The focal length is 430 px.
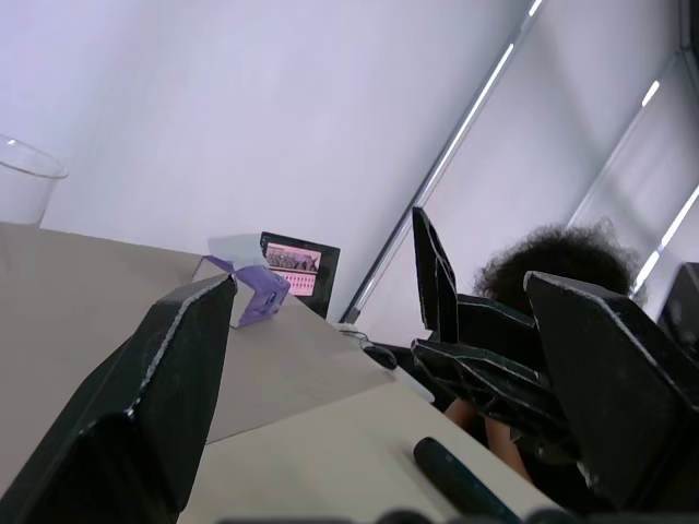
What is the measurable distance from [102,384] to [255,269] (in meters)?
0.540

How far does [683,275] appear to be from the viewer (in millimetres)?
168

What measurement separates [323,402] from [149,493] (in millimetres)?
457

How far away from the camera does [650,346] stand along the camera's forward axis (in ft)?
0.215

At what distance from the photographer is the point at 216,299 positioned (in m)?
0.089

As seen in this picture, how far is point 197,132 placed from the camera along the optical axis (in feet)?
2.607

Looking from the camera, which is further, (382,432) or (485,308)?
(382,432)

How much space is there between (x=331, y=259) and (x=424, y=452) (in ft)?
2.160

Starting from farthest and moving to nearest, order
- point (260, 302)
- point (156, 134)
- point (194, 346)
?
1. point (156, 134)
2. point (260, 302)
3. point (194, 346)

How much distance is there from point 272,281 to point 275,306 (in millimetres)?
53

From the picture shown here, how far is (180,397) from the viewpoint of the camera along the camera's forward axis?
0.226 ft

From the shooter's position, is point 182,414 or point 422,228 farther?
point 422,228

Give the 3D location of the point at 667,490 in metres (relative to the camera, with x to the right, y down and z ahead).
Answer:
(0.046, 0.034, 0.062)

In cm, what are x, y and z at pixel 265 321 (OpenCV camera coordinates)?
(-11.9, 9.0, 63.3)

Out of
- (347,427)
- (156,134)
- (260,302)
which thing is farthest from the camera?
(156,134)

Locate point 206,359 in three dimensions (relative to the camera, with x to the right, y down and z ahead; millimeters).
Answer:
(-26, 19, 81)

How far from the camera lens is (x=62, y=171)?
415 mm

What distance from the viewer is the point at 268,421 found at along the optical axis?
41.5 centimetres

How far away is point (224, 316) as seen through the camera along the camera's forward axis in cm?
9.4

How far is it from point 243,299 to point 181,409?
51.5 centimetres

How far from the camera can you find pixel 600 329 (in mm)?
74

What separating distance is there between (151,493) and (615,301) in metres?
0.082

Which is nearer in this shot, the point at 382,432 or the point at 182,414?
the point at 182,414
